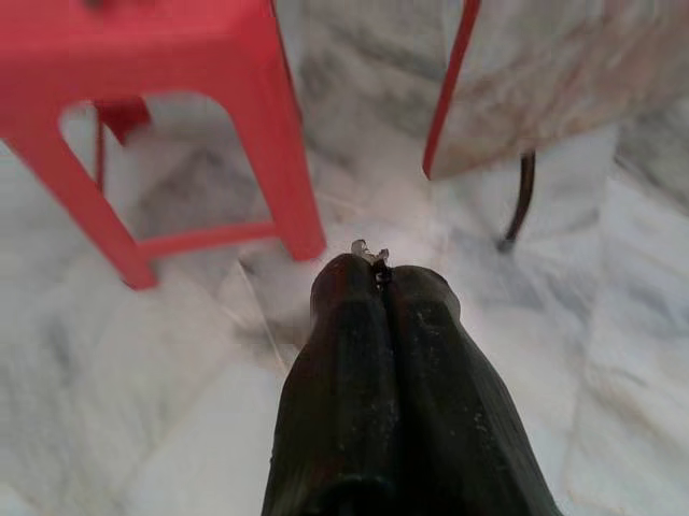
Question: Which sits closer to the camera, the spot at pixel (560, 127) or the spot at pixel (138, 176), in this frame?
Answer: the spot at pixel (560, 127)

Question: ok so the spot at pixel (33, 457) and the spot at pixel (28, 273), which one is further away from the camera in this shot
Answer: the spot at pixel (28, 273)

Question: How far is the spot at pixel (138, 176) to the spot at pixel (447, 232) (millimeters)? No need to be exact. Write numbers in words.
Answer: five hundred eighty-one millimetres

